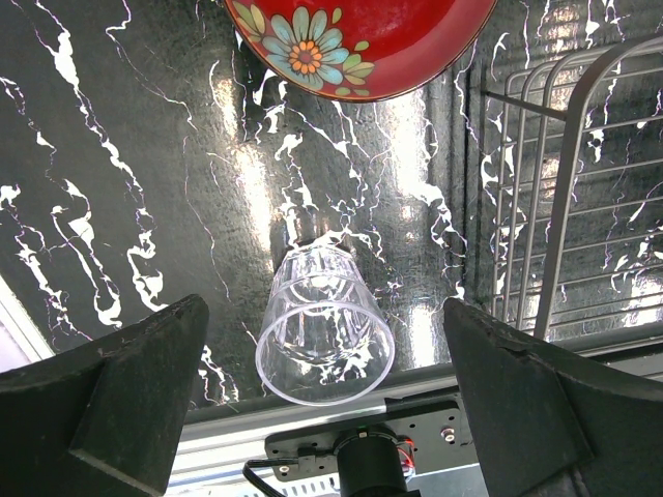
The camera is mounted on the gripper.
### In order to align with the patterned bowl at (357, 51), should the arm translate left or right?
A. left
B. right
B

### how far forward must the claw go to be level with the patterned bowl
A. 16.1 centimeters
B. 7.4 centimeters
A

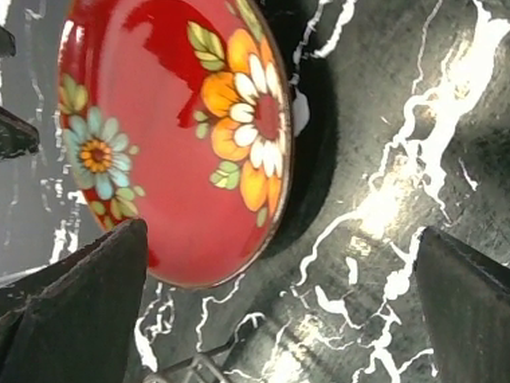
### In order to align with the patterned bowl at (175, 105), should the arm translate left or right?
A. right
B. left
B

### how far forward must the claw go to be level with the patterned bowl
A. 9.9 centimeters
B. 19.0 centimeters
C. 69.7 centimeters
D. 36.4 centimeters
A

